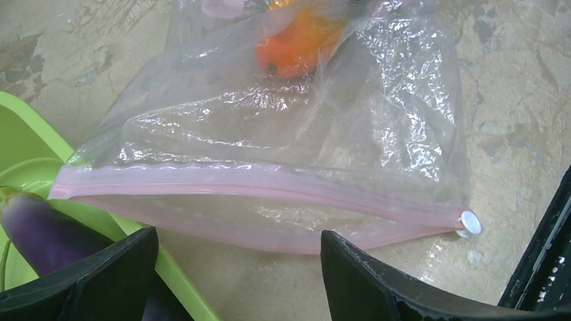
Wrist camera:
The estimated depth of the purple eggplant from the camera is 0.20 meters.
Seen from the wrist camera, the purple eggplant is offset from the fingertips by 0.12 meters left.
